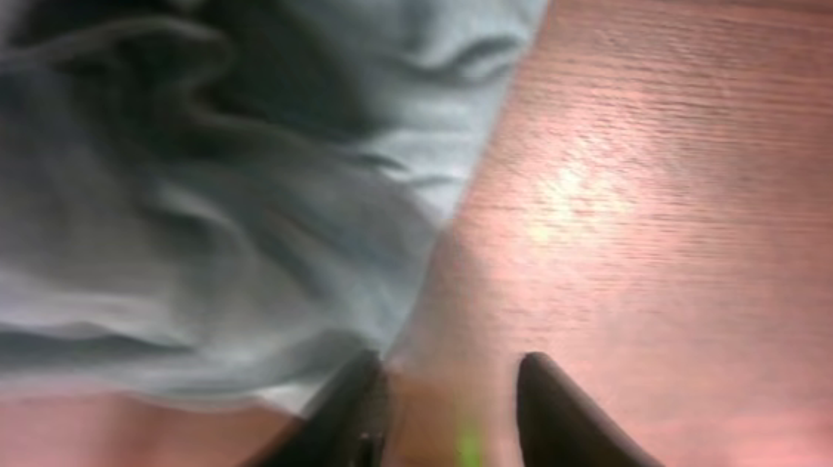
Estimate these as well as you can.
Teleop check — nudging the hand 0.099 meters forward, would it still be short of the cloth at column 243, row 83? Nope.
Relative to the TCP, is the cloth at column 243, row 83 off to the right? Nope.
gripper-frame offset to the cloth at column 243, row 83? Left 0.050 meters / up 0.048 meters / forward 0.046 meters.
